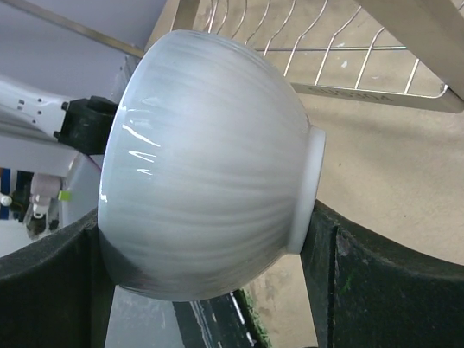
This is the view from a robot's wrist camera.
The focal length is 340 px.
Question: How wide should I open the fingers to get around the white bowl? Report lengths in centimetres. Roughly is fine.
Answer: The white bowl is approximately 7 cm in width.

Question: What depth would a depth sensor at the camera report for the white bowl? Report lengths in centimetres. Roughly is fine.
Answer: The distance from the camera to the white bowl comes out to 10 cm.

